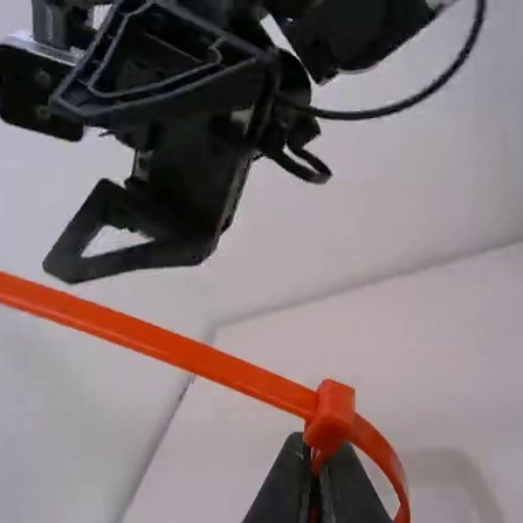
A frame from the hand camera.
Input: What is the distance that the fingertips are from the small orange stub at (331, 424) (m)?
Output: 0.017m.
